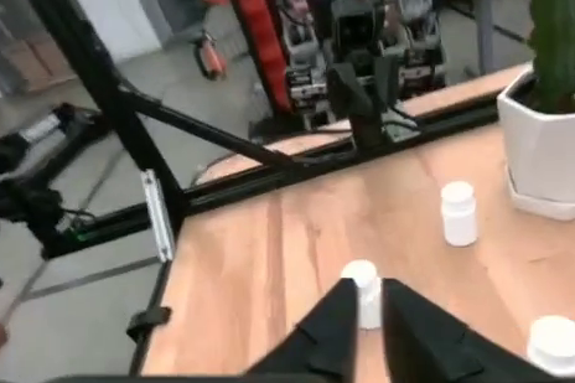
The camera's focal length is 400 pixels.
> Gripper-frame vertical error to the white cap @ <558, 342>?
A: up: 128 mm B: down: 128 mm
B
> Approach-axis distance from fingertips to the white cap @ <558, 342>, please.
A: 148 mm B: 298 mm
A
> Relative to my gripper, is the bottle @ <459, 205> on the left or the right?
A: right B: left
A
> Would you need to slide right to line up with the white cap @ <558, 342>?
A: Yes B: No
A
